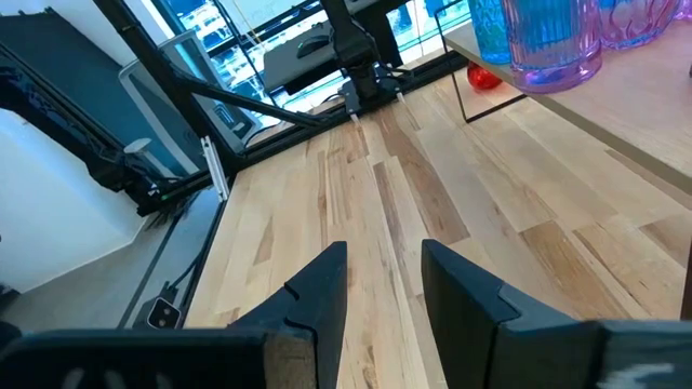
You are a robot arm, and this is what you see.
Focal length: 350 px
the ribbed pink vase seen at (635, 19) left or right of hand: Right.
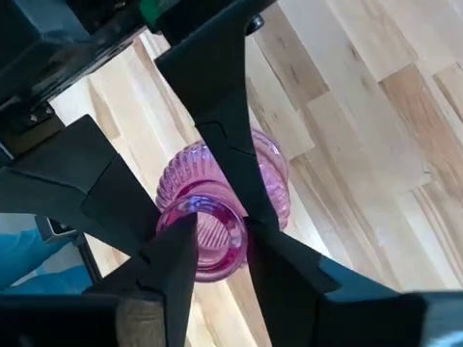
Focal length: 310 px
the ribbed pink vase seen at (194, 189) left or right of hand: Left.
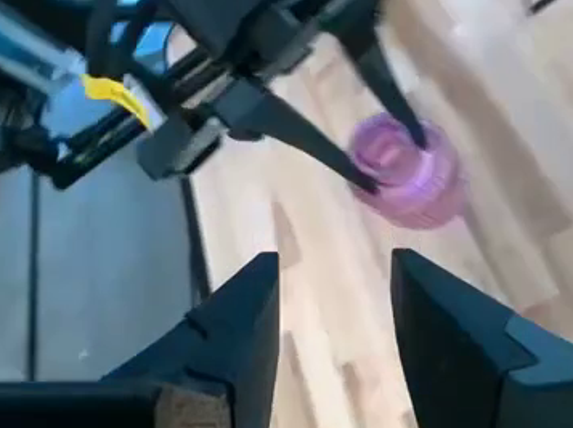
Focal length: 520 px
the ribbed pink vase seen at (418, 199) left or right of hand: Right.
